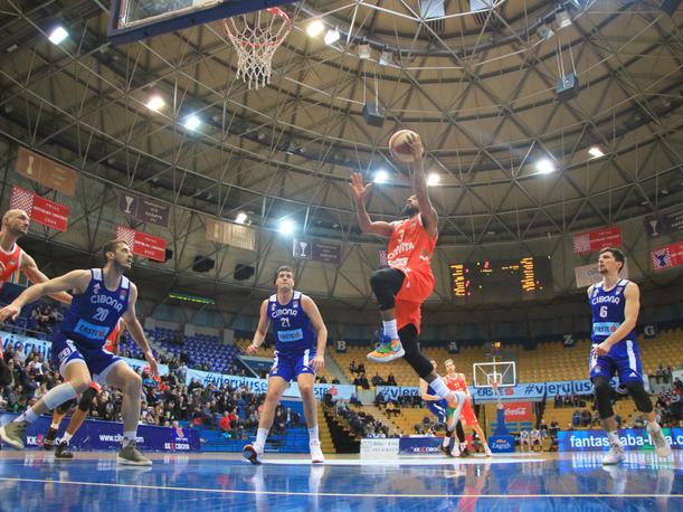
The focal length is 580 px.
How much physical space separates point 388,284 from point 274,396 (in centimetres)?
212

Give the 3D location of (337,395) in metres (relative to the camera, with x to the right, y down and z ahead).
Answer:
(-0.21, 6.67, 27.80)

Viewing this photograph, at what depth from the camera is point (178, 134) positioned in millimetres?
24028

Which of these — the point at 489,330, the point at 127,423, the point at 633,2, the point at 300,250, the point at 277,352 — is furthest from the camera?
the point at 489,330

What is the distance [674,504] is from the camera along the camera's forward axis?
7.99 feet

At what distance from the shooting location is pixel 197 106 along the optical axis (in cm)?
2266

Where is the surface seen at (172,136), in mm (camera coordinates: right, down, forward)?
(-7283, -5135, 25011)

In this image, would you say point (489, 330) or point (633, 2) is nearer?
point (633, 2)

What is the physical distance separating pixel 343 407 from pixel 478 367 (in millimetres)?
7982

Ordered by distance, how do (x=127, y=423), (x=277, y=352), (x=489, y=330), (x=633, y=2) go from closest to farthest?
(x=127, y=423), (x=277, y=352), (x=633, y=2), (x=489, y=330)

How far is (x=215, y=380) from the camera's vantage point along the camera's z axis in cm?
2381

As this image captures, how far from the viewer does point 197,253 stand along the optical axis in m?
28.9

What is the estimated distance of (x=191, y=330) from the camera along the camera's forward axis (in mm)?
29978

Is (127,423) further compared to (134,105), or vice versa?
(134,105)

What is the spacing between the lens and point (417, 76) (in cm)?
2298

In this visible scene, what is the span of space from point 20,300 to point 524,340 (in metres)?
31.7

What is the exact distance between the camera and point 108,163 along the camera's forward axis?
2541cm

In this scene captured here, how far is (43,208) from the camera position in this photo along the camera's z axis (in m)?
19.7

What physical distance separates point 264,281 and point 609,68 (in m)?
18.6

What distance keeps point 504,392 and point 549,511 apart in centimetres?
2836

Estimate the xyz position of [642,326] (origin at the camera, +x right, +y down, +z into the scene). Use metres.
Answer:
(16.05, 3.79, 31.01)

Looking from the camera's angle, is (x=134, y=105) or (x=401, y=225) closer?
(x=401, y=225)

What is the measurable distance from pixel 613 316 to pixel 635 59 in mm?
18602
